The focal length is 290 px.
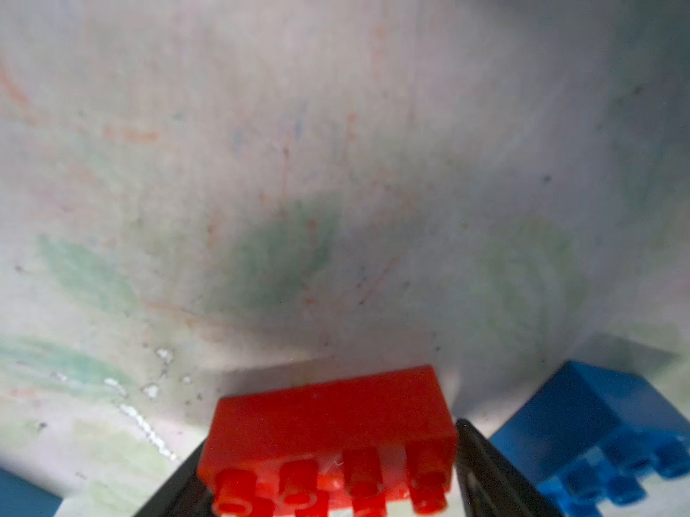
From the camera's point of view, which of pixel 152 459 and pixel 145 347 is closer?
pixel 145 347

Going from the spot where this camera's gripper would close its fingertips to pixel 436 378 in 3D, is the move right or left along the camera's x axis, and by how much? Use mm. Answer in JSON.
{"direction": "right", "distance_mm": 28}

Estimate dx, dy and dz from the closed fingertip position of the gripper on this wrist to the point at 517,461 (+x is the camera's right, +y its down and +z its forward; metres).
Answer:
(0.059, 0.009, 0.002)

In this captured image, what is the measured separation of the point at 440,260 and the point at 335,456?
0.170 feet

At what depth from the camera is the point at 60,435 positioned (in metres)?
0.086

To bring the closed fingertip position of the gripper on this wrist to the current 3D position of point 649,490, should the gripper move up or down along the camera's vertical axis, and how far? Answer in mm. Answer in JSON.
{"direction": "down", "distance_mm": 55}

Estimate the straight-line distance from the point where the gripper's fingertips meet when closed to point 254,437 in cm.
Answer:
3.0

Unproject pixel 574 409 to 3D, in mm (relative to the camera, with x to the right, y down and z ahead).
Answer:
(66, 40, 85)

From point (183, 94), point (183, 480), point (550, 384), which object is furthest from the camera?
point (550, 384)

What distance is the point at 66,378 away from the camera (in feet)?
0.243

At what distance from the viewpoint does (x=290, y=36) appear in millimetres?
44

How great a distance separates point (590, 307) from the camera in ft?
0.257

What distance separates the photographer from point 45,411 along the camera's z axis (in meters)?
0.080

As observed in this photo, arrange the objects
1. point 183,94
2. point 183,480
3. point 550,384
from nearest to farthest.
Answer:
1. point 183,94
2. point 183,480
3. point 550,384

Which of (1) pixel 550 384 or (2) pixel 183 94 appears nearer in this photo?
(2) pixel 183 94

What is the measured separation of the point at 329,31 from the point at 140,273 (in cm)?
5.7

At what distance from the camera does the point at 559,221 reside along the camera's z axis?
0.064 metres

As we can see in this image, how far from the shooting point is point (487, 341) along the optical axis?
0.081m

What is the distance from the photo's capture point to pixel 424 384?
80 mm

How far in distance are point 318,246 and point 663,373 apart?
0.395ft

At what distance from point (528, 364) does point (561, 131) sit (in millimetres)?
63

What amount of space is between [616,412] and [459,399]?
38 mm

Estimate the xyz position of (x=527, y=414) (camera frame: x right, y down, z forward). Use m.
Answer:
(0.060, 0.048, 0.096)

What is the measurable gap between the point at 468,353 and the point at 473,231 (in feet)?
0.122

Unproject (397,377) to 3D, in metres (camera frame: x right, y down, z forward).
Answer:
(0.015, 0.032, 0.082)

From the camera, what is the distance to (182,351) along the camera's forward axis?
0.073 meters

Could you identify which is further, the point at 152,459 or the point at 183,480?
the point at 152,459
